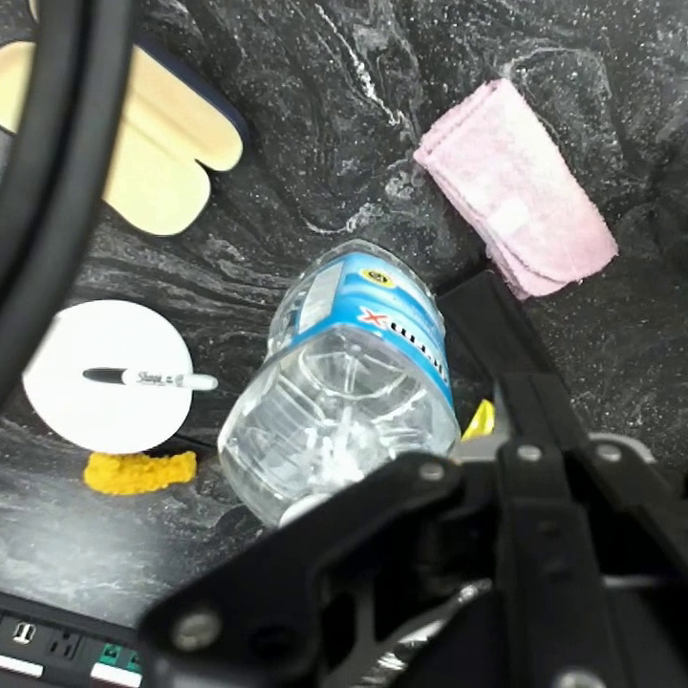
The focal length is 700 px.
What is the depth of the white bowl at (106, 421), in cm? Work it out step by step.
Actual size ≈ 11.5 cm
Edge pixels: (63, 437), (162, 317)
Apparent size = √((162 - 63)² + (437 - 317)²) = 156 px
Depth = focal length · actual size / apparent size = 700 · 11.5 / 156 = 51.6 cm
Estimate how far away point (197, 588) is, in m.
0.093
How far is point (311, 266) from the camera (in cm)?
50.9
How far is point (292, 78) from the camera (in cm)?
46.5
